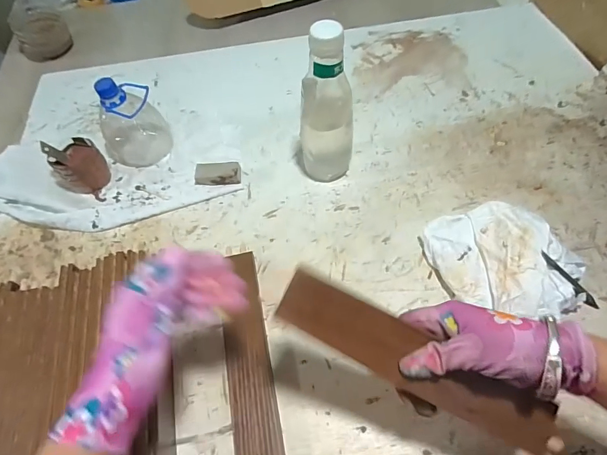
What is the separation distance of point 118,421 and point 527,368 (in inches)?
11.38

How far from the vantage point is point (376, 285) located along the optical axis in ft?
1.641

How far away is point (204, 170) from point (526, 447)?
0.519m

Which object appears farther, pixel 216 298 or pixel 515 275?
pixel 515 275

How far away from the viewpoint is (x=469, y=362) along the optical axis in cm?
28.8

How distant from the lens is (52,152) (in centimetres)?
57.4

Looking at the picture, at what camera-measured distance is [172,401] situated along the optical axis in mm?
438

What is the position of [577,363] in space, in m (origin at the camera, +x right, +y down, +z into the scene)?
(0.199, 0.099, 0.273)

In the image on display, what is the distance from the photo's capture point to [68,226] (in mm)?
578

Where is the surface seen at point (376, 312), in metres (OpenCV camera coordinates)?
(0.060, 0.070, 0.310)

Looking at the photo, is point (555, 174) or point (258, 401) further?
point (555, 174)

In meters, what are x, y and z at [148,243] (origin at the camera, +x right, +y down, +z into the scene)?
(-0.229, 0.024, 0.555)

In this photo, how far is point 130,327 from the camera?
0.273 m

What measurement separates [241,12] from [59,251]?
634mm

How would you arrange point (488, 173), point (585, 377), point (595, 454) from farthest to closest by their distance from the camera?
1. point (488, 173)
2. point (595, 454)
3. point (585, 377)

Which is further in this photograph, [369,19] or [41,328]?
[369,19]

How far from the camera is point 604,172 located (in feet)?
1.902

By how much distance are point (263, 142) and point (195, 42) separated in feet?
1.248

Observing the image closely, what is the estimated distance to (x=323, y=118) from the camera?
1.676 feet

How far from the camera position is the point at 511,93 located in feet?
2.241

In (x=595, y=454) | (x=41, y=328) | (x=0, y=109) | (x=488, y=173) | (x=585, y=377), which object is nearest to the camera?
(x=585, y=377)

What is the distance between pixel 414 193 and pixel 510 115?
0.793 ft

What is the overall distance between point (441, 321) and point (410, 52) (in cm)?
64.5
